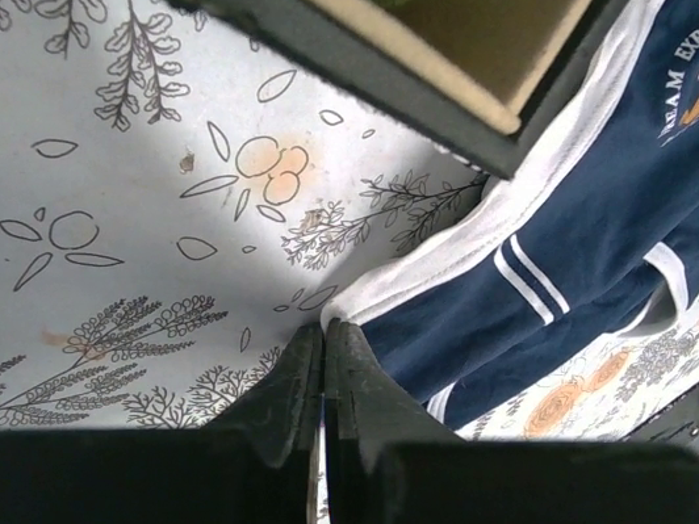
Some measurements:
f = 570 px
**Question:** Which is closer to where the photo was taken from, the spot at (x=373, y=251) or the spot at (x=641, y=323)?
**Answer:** The spot at (x=373, y=251), by the look of it.

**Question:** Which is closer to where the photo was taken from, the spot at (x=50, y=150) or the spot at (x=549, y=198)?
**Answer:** The spot at (x=50, y=150), by the look of it.

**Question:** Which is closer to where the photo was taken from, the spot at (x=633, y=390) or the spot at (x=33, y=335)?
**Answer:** The spot at (x=33, y=335), by the look of it.

